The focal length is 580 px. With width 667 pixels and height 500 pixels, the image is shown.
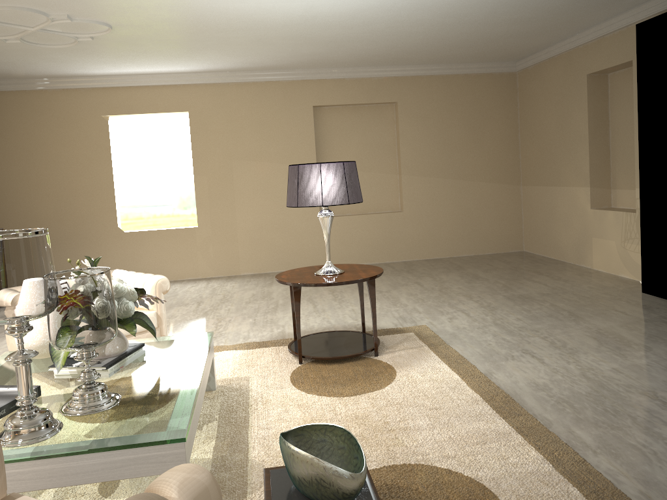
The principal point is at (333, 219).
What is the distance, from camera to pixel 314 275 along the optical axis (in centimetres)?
355

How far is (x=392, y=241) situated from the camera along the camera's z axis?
707 cm

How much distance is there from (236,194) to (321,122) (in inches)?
53.3

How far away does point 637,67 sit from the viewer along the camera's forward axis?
15.0ft

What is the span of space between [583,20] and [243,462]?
190 inches

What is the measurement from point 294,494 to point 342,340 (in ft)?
6.41

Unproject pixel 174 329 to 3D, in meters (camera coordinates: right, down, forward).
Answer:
(-1.23, 0.85, 4.45)

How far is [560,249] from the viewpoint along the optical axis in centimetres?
644

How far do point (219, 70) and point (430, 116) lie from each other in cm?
256

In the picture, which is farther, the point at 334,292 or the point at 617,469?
the point at 334,292

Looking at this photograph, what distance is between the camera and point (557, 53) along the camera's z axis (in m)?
6.12

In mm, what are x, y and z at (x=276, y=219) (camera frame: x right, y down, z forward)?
(-678, 7, 6862)

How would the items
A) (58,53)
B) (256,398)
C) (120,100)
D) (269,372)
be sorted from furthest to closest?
(120,100) → (58,53) → (269,372) → (256,398)

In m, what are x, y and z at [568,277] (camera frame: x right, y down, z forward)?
(2.25, 0.55, 5.51)

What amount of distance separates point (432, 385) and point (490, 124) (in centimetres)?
489

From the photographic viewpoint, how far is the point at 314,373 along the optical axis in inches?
127

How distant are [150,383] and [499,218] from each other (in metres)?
4.64

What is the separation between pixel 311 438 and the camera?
6.11 ft

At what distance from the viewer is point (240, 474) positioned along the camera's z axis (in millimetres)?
2163

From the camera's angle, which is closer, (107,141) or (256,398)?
(256,398)

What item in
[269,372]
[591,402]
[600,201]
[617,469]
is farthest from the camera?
[600,201]

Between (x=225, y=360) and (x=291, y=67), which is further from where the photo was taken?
(x=291, y=67)

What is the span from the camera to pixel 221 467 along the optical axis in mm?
2228
